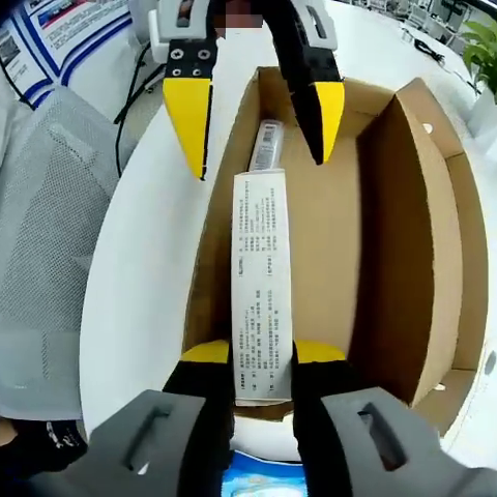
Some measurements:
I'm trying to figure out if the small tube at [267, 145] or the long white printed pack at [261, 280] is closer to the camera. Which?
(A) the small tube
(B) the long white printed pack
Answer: (B)
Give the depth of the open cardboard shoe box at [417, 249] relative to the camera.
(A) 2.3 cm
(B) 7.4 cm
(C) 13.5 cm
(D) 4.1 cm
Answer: (C)
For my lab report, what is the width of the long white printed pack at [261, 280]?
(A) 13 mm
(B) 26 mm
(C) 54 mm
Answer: (B)
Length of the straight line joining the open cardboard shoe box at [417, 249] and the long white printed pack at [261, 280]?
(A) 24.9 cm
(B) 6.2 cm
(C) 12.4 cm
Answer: (C)
